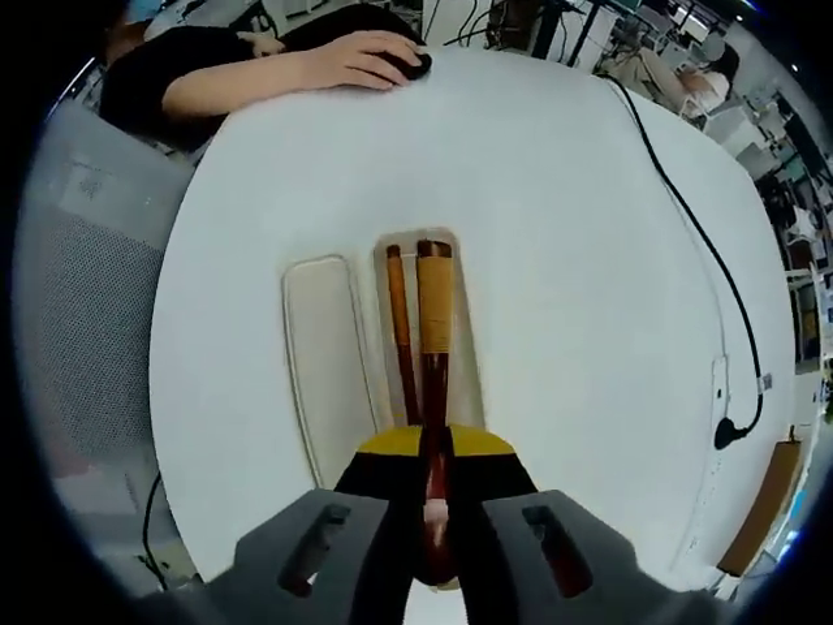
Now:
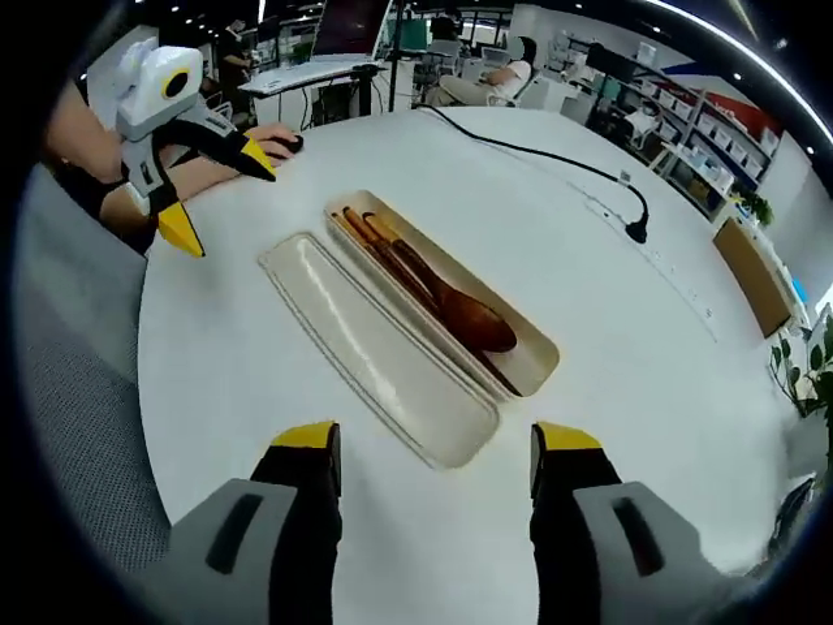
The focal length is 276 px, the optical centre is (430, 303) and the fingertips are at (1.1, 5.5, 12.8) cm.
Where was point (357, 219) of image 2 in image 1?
[398, 282]
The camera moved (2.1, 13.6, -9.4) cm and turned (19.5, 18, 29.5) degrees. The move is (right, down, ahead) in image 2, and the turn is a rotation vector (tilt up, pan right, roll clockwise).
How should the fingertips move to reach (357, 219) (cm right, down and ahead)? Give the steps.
Same point in image 1: (398, 282)
Lens distortion: small
With the camera's turn undone = (398, 282) rotated by (-19.5, -18, -29.5) degrees = (322, 423)
Shift in y = 423 − 219 = 204 px
Pixels from centre = 423 − 303 = 120 px
Depth = (focal length × move down − pixels from centre × move ahead) ÷ shift = (276 × 13.6 − 120 × (-9.4)) ÷ 204 = (3753.6 − (-1128)) ÷ 204 = 4881.6 ÷ 204 = 23.9 cm
Right of the camera ≈ -6.8 cm
Down from the camera ≈ -7.8 cm
From the fingertips = (right, down, depth) − fingertips = (-6.8, -7.8, 23.9) − (1.1, 5.5, 12.8) = (-7.9, -13.3, 11.1) cm
Would the fingertips close on that exact spot? no
